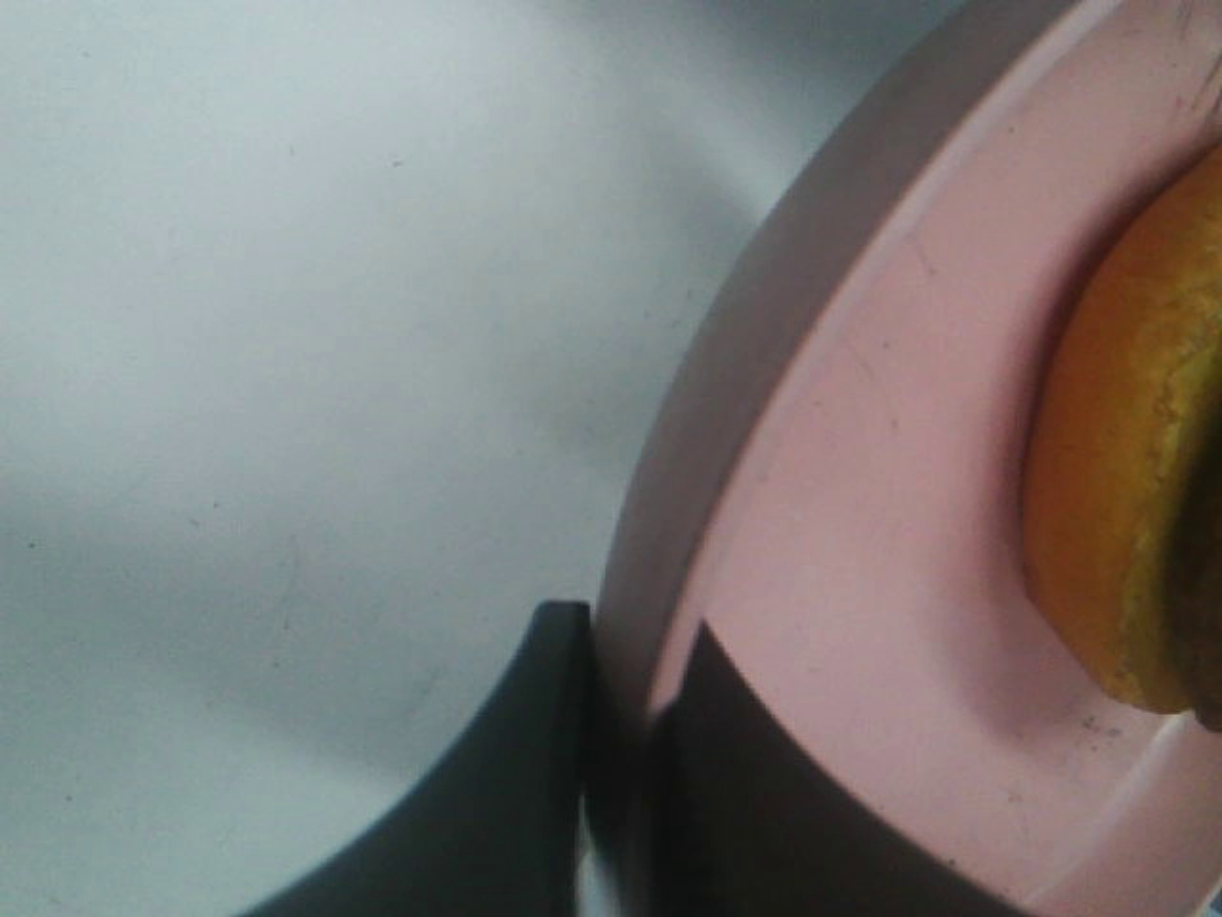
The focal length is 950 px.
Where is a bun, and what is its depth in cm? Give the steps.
Location: (1127, 480)
Endpoints: (1121, 235), (1121, 702)
Size in the image = 702 - 235 = 467 px
True size ≈ 6.5 cm
Depth = focal length · true size / size in the image = 950 · 6.5 / 467 = 13.2 cm
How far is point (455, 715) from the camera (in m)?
0.302
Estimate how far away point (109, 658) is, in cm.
23.2
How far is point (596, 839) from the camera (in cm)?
9.8
